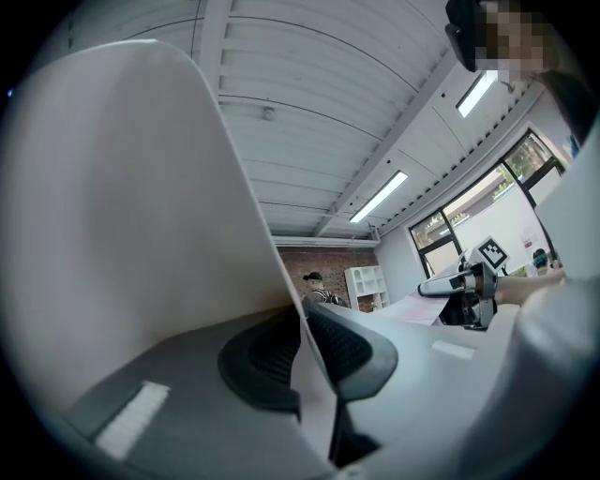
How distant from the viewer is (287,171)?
5.833 feet

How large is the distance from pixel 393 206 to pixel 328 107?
2.500 m

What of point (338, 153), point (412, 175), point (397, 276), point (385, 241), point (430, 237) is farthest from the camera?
point (385, 241)

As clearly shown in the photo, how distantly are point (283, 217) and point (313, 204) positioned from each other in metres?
0.640

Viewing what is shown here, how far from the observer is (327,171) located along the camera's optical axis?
1.839 meters

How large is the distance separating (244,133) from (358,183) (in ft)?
5.282

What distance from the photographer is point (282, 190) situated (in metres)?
2.087

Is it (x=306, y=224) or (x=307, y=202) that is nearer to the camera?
(x=307, y=202)

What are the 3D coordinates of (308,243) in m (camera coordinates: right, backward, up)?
(0.150, -2.997, -0.138)

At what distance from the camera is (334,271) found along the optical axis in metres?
3.199

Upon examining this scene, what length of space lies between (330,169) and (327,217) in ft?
3.535

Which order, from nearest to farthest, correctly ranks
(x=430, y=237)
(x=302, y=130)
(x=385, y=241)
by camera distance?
(x=302, y=130) → (x=430, y=237) → (x=385, y=241)

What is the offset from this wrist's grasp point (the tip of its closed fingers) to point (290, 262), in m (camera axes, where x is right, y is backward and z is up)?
(-0.257, -2.854, -0.505)

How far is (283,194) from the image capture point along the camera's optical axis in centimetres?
216.5

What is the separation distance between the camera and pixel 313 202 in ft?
7.980

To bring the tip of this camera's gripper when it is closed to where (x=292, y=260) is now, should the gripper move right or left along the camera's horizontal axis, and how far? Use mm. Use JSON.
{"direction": "left", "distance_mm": 201}

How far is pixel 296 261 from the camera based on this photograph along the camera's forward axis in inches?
119.55

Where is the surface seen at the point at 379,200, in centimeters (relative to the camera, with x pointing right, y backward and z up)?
(115.8, -193.2, 55.0)

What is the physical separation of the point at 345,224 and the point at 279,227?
4.972 ft

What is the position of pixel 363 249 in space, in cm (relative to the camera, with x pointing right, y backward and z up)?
(174.3, -382.2, -37.2)

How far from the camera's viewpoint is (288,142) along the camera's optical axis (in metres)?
1.410

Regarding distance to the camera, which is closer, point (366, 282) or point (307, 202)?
point (307, 202)

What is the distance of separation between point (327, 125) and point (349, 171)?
764 mm

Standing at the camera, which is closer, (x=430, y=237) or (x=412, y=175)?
(x=412, y=175)

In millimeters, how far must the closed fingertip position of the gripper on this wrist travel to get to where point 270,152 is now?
1782

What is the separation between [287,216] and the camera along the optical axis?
2.712 meters

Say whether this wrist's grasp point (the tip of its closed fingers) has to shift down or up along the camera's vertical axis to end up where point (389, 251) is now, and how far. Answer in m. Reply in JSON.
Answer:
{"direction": "down", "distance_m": 0.346}
